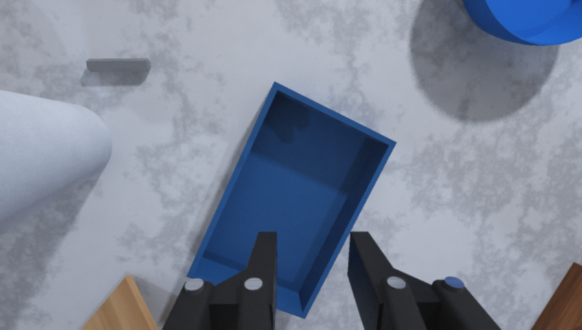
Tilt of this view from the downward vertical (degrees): 12
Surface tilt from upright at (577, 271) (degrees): 1
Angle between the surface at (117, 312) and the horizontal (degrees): 40
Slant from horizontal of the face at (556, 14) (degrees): 0
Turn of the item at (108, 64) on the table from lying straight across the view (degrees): 1
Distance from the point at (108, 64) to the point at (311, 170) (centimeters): 13.4
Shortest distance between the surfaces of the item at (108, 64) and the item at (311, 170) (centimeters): 6.8
